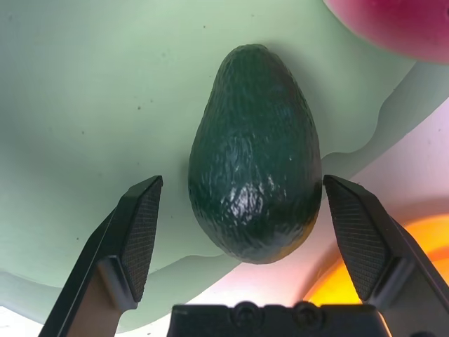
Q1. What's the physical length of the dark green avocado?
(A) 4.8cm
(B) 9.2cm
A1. (B)

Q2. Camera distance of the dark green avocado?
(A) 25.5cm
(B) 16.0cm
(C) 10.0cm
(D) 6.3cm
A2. (C)

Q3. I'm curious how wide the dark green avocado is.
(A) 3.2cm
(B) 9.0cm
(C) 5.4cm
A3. (C)

